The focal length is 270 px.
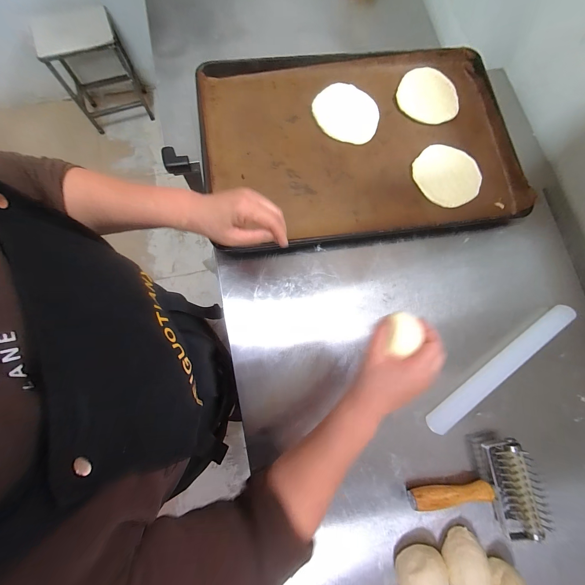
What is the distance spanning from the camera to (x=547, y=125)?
579 millimetres

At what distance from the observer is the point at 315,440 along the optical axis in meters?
0.313

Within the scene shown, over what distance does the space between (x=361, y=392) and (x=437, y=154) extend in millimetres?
498

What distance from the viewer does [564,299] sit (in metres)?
0.511

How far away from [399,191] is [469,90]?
0.961ft

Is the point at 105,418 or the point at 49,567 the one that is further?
the point at 105,418

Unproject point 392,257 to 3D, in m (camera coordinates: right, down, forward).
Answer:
(0.185, -0.065, 0.502)

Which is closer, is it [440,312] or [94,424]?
[94,424]

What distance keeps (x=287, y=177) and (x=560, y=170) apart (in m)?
0.575

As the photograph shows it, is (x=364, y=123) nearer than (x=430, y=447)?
No

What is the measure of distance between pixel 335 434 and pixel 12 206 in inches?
14.54

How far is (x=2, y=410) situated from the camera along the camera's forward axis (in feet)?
0.548

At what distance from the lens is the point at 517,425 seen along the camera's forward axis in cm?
44.9

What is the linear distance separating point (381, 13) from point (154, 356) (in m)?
1.095

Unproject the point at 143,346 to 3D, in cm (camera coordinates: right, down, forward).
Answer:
(-13.9, 5.0, 25.4)

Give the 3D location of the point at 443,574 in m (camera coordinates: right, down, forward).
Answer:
(0.203, 0.380, 0.366)

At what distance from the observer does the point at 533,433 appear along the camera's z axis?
446 mm

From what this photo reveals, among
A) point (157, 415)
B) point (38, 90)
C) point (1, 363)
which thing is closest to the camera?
point (1, 363)

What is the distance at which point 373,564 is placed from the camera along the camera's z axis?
0.429 metres

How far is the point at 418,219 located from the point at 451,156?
5.82 inches

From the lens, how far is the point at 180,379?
0.892 feet

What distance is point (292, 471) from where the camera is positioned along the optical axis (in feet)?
0.990

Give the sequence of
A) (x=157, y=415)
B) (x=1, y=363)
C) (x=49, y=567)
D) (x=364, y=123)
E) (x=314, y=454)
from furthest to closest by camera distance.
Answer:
(x=364, y=123) → (x=314, y=454) → (x=157, y=415) → (x=1, y=363) → (x=49, y=567)
